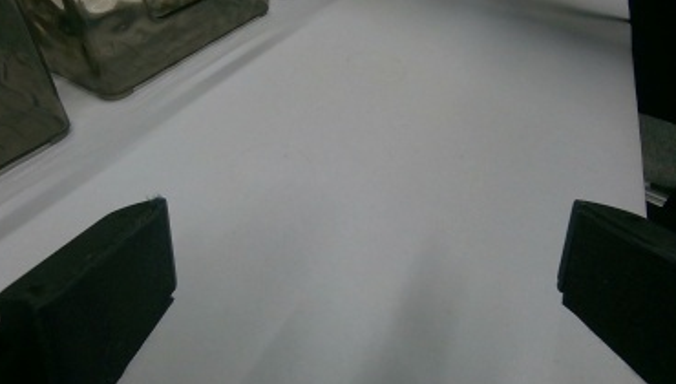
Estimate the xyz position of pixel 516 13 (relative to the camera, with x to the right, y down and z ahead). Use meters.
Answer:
(0.163, -0.163, 0.362)

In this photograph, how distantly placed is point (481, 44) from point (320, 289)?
25.0 centimetres

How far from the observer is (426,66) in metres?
0.276

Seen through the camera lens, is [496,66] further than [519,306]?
Yes

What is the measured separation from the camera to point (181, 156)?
18.9 cm

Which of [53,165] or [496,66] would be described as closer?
[53,165]

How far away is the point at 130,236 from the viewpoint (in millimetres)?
71

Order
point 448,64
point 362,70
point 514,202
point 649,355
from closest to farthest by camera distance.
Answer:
point 649,355 → point 514,202 → point 362,70 → point 448,64

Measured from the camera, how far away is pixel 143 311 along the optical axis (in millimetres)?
76

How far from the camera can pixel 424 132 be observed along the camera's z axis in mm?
227

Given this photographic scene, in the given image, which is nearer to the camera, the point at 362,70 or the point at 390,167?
the point at 390,167

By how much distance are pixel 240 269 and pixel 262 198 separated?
0.121 feet

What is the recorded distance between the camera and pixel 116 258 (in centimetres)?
6.8

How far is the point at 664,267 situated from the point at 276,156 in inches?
6.30

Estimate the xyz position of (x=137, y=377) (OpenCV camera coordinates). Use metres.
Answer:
(-0.063, 0.058, 0.124)

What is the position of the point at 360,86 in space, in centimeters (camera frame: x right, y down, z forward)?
(1.4, -6.6, 24.8)

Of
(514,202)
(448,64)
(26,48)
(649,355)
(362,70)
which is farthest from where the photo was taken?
(448,64)

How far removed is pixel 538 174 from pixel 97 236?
21.1cm

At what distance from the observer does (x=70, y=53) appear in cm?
19.3

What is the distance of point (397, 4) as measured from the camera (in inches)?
13.40

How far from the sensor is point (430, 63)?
0.281 metres

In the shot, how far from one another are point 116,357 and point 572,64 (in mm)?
352
